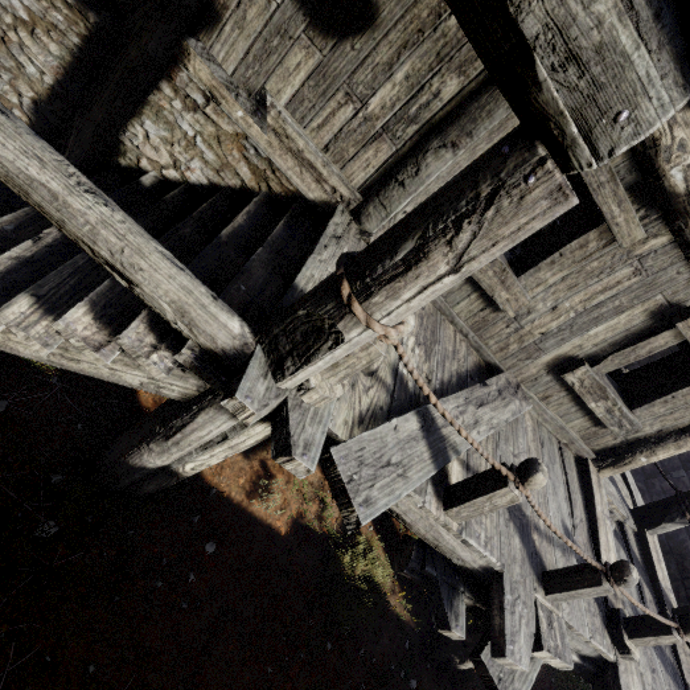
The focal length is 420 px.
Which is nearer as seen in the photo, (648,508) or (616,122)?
(616,122)

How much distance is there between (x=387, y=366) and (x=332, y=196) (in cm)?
175

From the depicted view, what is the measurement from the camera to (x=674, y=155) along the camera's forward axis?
134 inches

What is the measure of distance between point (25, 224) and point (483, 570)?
182 inches

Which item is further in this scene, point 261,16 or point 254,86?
point 254,86

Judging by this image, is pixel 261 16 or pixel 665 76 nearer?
pixel 665 76

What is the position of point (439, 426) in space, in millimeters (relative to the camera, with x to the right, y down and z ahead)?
(778, 668, 3561)

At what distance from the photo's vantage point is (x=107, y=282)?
2.79m

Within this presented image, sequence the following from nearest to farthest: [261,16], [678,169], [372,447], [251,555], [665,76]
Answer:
[665,76]
[372,447]
[261,16]
[678,169]
[251,555]

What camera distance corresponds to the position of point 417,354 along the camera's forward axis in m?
3.98

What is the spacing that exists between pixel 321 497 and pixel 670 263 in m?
4.60

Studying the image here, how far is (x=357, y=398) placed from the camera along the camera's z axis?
3.05 metres

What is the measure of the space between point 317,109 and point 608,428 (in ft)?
17.2

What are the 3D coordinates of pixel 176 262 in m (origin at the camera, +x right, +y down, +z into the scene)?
(-0.96, -0.47, 2.35)

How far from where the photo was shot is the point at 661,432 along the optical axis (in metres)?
5.47

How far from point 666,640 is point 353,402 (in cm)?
420

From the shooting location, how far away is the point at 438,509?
324 cm

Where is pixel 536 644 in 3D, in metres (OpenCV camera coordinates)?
(1.54, 2.42, 3.58)

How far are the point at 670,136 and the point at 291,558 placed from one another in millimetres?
5426

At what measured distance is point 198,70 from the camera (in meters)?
3.50

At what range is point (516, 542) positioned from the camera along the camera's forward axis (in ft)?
12.8

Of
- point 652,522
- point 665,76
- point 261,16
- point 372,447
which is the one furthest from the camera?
point 652,522

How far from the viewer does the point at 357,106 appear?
3.56 meters
